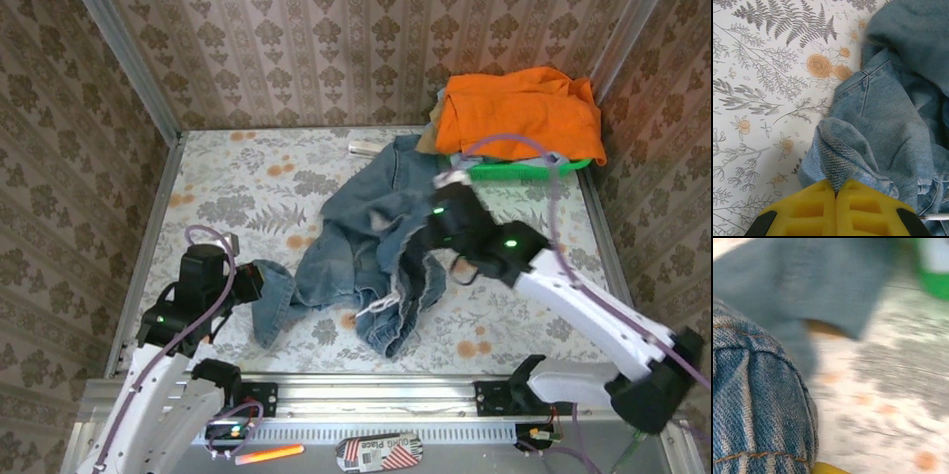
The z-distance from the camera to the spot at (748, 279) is 36.6 centimeters.
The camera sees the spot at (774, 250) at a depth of 37.0 centimeters.
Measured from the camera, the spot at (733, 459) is 6.8 centimeters away.
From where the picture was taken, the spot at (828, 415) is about 34.1 centimeters away.
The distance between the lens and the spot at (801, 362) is 36.2 centimeters.
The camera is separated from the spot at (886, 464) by 32.3 centimeters.
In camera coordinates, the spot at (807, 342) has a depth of 37.1 centimeters.
